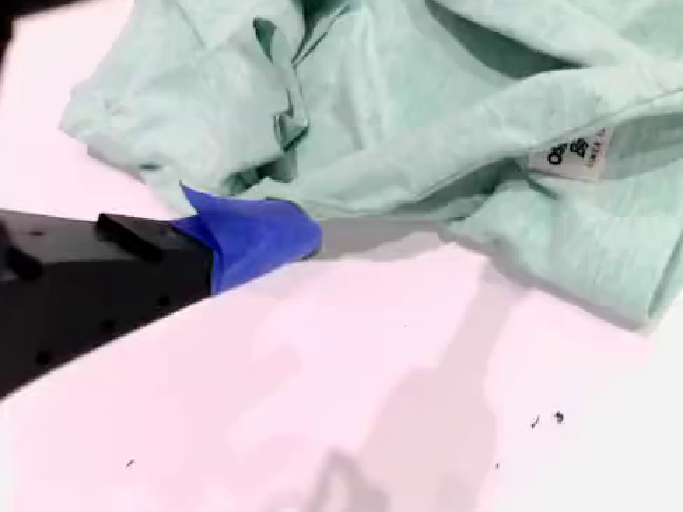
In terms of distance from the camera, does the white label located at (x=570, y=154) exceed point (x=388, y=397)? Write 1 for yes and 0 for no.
0
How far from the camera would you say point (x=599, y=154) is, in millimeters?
125 millimeters
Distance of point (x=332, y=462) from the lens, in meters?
0.181 meters
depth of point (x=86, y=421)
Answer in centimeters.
24.5 centimeters
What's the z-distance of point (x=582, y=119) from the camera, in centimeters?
11.3 centimeters
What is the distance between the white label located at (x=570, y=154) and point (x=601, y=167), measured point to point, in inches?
0.3 inches
